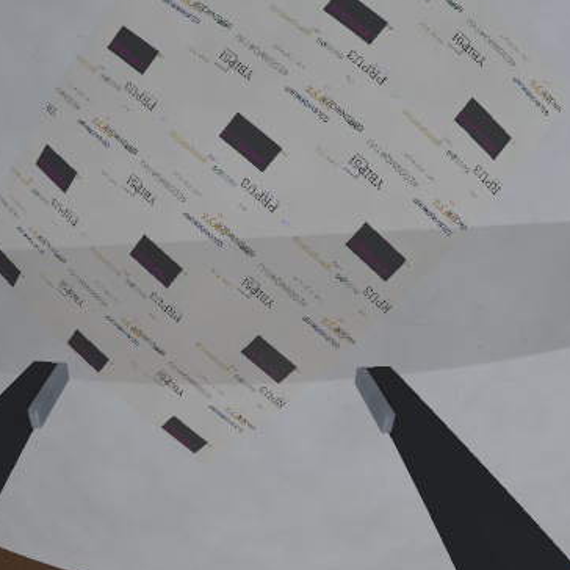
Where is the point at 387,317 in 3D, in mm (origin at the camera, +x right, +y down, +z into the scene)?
(51, 16, 206)

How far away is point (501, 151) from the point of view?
0.17 metres

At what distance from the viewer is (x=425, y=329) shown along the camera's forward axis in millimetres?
206

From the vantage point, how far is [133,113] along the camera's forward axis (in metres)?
0.19

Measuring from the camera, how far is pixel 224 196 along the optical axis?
0.20 meters

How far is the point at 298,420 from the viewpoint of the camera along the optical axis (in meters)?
0.23

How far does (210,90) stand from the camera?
18.0 centimetres

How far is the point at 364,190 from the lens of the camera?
0.615 ft

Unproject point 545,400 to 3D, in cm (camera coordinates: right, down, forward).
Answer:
(15.5, 7.1, 21.1)

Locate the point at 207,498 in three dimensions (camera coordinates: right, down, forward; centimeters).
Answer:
(-4.8, 14.8, 26.1)

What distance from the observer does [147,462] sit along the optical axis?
257mm

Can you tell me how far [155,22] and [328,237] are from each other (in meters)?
0.14

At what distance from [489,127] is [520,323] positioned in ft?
0.33

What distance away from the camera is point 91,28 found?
174 millimetres
